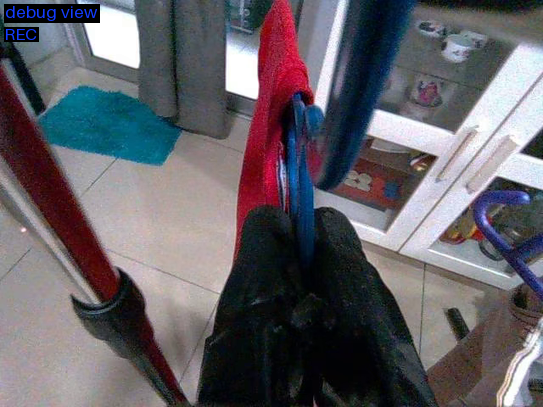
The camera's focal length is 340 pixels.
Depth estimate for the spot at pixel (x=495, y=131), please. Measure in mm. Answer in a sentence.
The camera is separated from the spot at pixel (x=495, y=131) by 647 millimeters.
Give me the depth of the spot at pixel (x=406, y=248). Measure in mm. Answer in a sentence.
From the lens, the spot at pixel (x=406, y=248) is about 978 millimeters away.
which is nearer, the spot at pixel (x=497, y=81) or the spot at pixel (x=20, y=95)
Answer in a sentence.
Of the spot at pixel (x=20, y=95) and the spot at pixel (x=497, y=81), the one nearer the lens is the spot at pixel (x=20, y=95).
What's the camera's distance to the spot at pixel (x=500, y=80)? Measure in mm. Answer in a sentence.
Measured from the camera, the spot at pixel (x=500, y=80) is 594 millimeters away.
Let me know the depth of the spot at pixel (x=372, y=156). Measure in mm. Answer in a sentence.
The spot at pixel (x=372, y=156) has a depth from the camera of 857 millimeters.
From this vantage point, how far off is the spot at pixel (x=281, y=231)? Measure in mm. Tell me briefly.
The depth of the spot at pixel (x=281, y=231) is 75 millimeters.
